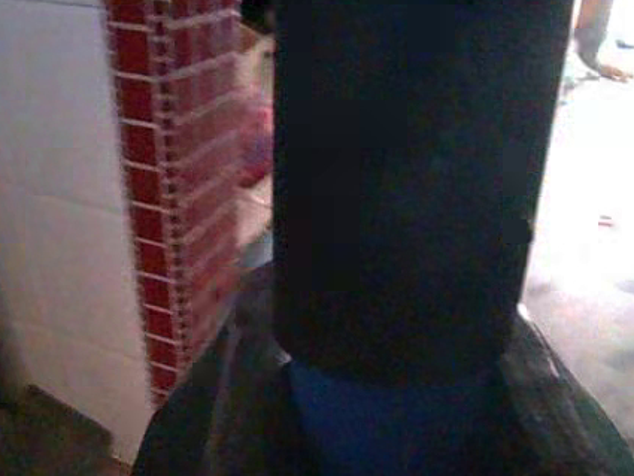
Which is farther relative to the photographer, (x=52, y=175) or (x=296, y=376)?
(x=52, y=175)

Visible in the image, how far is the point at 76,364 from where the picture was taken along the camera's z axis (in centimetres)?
93.4

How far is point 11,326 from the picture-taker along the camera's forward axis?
95.7 centimetres

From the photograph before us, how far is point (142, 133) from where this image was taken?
25.74 inches

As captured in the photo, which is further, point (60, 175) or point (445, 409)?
point (60, 175)

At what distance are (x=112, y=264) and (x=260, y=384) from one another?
78.2 centimetres

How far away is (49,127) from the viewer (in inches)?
28.70

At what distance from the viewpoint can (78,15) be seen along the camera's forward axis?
0.64m

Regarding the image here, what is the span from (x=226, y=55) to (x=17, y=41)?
0.23 meters

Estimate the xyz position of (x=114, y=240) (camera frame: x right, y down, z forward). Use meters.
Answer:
(-0.260, 0.004, 0.779)

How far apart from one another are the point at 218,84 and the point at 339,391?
69.4 centimetres

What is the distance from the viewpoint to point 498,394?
2.61 inches

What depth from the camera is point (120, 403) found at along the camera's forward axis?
0.93 metres

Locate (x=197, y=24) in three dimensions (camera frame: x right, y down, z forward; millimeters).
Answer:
(-125, -223, 645)

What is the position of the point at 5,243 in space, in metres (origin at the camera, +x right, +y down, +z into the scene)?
(-0.447, 0.009, 0.868)

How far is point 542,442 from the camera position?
0.06 metres

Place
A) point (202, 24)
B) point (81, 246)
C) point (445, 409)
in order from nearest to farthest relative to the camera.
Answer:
1. point (445, 409)
2. point (202, 24)
3. point (81, 246)

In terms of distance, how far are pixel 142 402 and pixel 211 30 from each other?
0.54 meters

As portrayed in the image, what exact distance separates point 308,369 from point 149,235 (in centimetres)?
68.5

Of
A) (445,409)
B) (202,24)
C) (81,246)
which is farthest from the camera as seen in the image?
(81,246)

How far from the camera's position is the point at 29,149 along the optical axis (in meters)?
0.76

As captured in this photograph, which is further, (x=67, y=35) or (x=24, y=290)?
(x=24, y=290)
